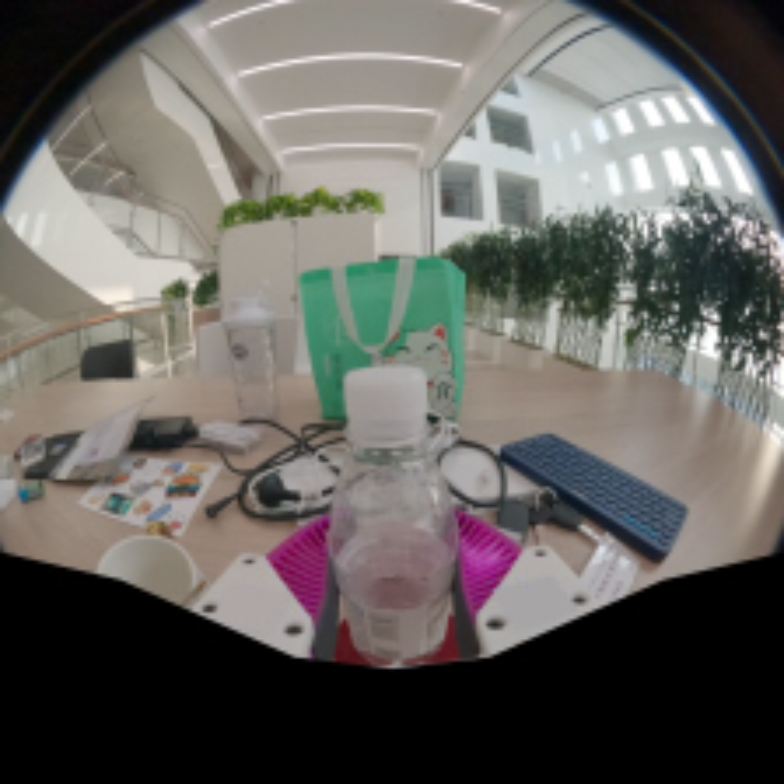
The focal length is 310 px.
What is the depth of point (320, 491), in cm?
31.2
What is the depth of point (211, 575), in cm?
18.4
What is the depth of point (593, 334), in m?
2.206
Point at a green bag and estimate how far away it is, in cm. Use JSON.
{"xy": [407, 313], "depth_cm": 43.1}
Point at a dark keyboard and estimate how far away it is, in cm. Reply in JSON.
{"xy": [635, 512], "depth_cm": 22.4}
